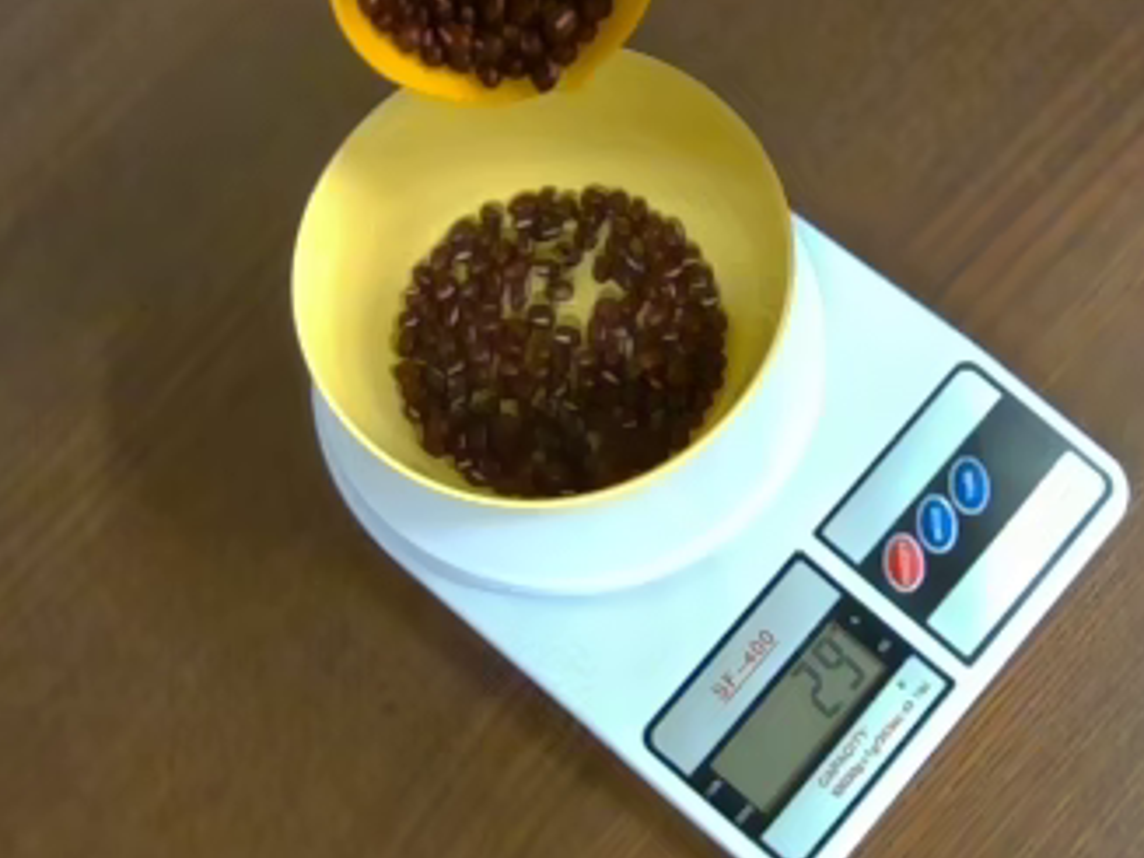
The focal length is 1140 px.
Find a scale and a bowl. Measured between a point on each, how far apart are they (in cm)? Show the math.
Scale: at (771, 618), depth ≈ 30.9 cm
Bowl: at (645, 138), depth ≈ 29.5 cm
Difference across the image ≈ 13.0 cm
Depth difference = 30.9 - 29.5 = 1.4 cm
Total distance = √(difference across the image² + depth difference²) = √(13.0² + 1.4²) = 13.1 cm
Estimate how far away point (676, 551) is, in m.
0.305
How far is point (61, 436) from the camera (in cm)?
36.2
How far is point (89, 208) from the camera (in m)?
0.380
